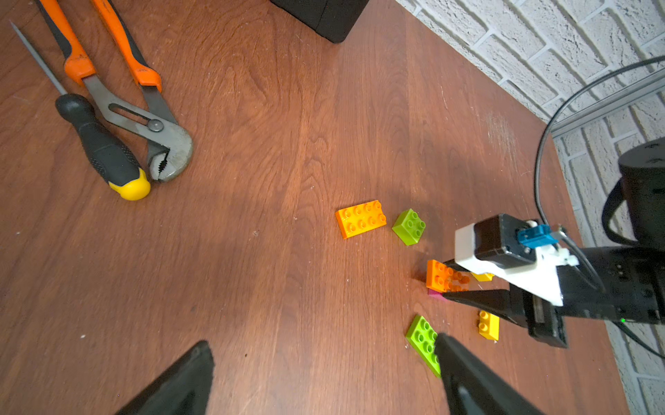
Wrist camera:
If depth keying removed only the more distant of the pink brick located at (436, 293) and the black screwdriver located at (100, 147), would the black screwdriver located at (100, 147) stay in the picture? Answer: yes
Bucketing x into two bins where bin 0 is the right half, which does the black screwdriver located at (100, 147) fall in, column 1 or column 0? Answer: column 1
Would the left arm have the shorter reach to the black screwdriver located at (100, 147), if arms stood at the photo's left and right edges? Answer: yes
